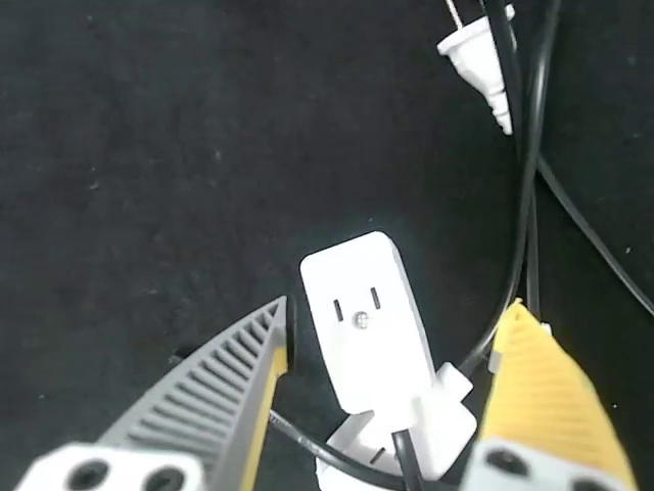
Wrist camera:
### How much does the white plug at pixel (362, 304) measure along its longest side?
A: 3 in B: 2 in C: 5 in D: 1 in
B: 2 in

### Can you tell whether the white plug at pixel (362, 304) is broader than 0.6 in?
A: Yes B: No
A: Yes

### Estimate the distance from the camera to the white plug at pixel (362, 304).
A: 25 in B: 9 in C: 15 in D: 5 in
D: 5 in

